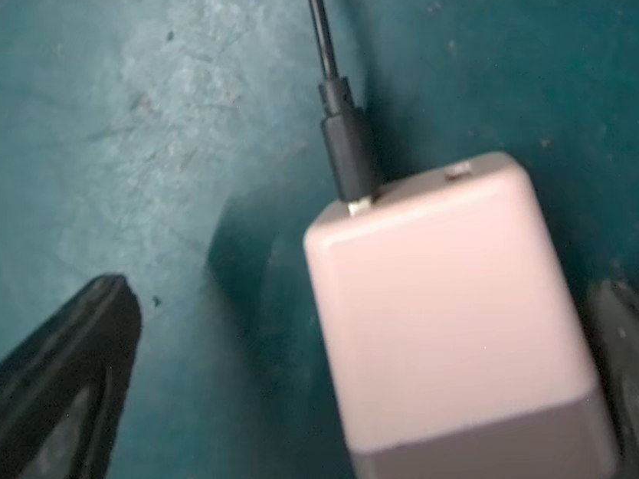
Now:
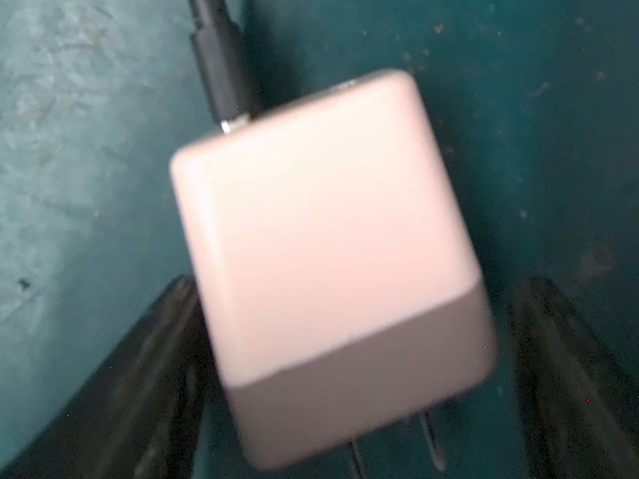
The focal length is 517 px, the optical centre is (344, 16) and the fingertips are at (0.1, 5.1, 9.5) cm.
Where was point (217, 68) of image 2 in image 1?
[343, 154]
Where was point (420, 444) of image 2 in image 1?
out of view
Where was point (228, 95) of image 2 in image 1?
[353, 180]
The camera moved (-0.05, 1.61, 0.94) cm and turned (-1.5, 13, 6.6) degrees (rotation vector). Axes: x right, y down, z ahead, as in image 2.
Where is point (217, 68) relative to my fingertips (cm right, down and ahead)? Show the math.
Match in image 1: (343, 154)
Lens distortion: small
Corrected for the turn = (343, 154) rotated by (1.5, -13, -6.6) degrees = (240, 149)
Parallax in y = 149 - 68 = 81 px
Pixels from centre = 149 - 16 = 133 px
Depth = (focal length * move down - pixels from centre * move ahead) / parallax = (517 * 1.61 - 133 * 0.94) / 81 = (832.37 - 125.02) / 81 = 707.35 / 81 = 8.7 cm
Right of the camera = (x - centre x) * depth / focal length = (217 - 344) * 8.7 / 517 = -2.1 cm
Down from the camera = (y - centre y) * depth / focal length = (68 - 16) * 8.7 / 517 = 0.9 cm
From the fingertips = (right, down, depth) - fingertips = (-2.1, 0.9, 8.7) - (0.1, 5.1, 9.5) = (-2.2, -4.2, -0.8) cm
If I closed now, would that point be between the fingertips? no
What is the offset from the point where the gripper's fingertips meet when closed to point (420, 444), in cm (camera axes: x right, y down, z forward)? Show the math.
Match in image 1: out of view, so can't triangulate
Depth ≈ 10.2 cm
Right of the camera ≈ 1.5 cm
Down from the camera ≈ 7.9 cm
From the fingertips = (right, down, depth) - fingertips = (1.5, 7.9, 10.2) - (0.1, 5.1, 9.5) = (1.4, 2.8, 0.7) cm
If I closed now, would that point be between the fingertips? no
